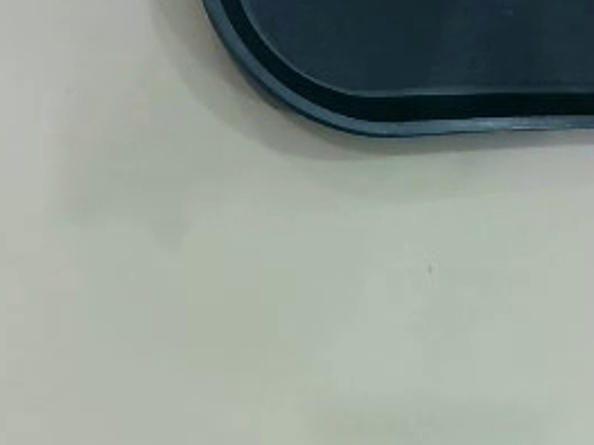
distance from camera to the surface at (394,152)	27.9cm
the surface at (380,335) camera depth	27.7cm
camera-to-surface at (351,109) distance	26.3cm
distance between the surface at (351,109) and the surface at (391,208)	3.8cm
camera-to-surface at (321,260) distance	27.1cm
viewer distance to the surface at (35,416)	24.3cm
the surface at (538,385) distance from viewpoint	29.6cm
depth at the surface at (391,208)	27.8cm
